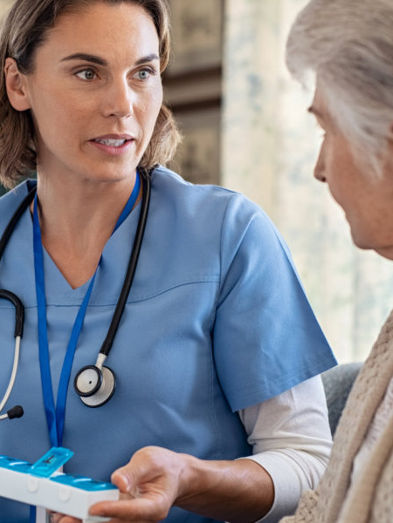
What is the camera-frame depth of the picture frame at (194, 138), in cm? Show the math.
Edges: (196, 104), (196, 184)
Actual size across the line of sight ≈ 25.2 cm
Size in pixels = 184 − 104 = 80 px
Focal length ≈ 1150 px
Depth = focal length × actual size / size in pixels = 1150 × 25.2 / 80 = 362.2 cm
